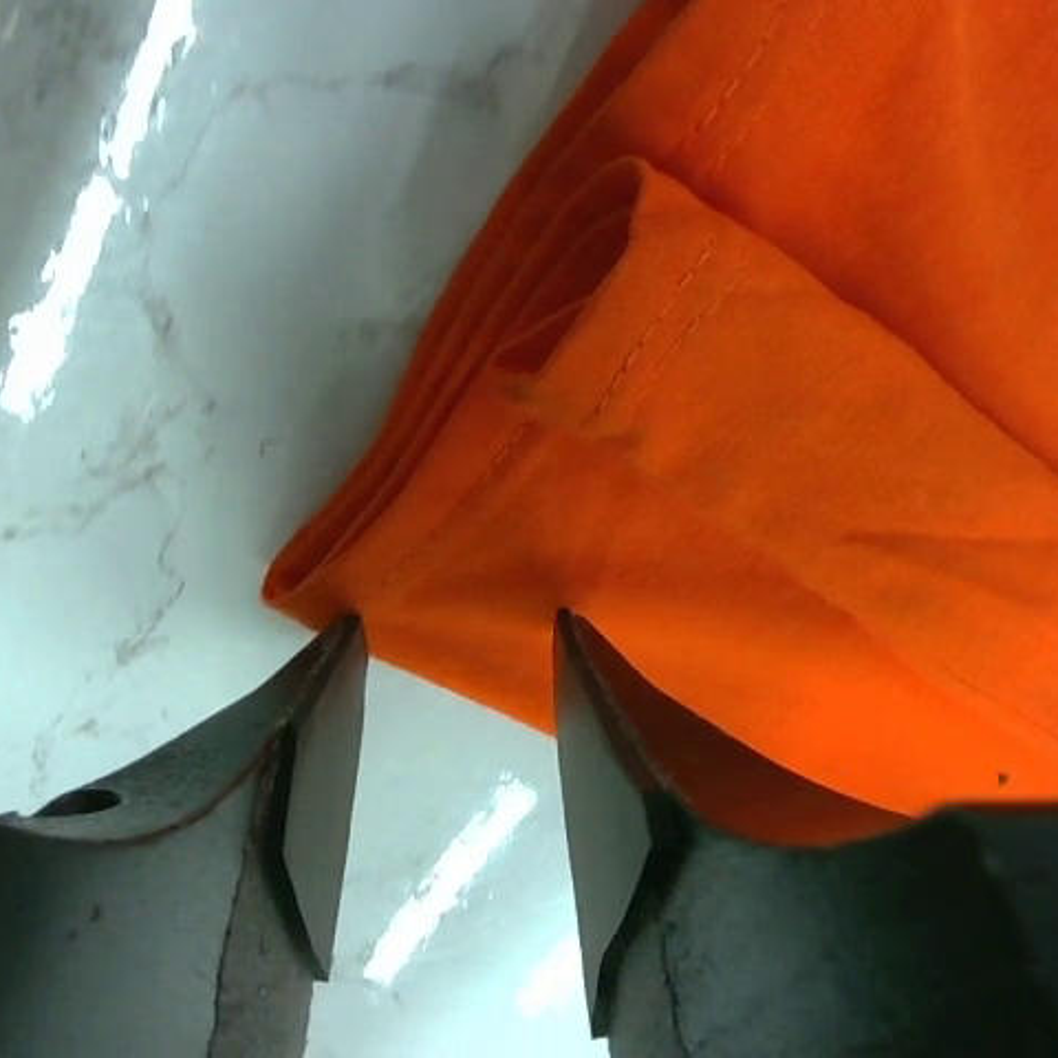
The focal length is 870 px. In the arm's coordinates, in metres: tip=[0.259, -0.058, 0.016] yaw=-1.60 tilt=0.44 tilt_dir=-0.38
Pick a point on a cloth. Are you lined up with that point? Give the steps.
Cloth: at (776, 391)
Going straight down, the gripper lands at: (449, 621)
Offset right in the image: about 0.047 m
Offset up in the image: about 0.045 m
Image right, in the arm's axes = (cos(yaw), sin(yaw)) = (cos(-1.60), sin(-1.60)) = (-0.029, -1.000)
Image up, in the arm's axes = (-sin(yaw), cos(yaw)) = (1.000, -0.029)
Move = offset right * image right + offset up * image up = 0.047 * (-0.029, -1.000) + 0.045 * (1.000, -0.029) = (0.044, -0.048) m
Goal = tip + move = (0.259, -0.058) + (0.044, -0.048) = (0.303, -0.106) m
Length of the move = sqrt(0.044^2 + (-0.048)^2) = 0.065 m
Lined up (within 0.02 m)? 0.065 >= 0.02, so no
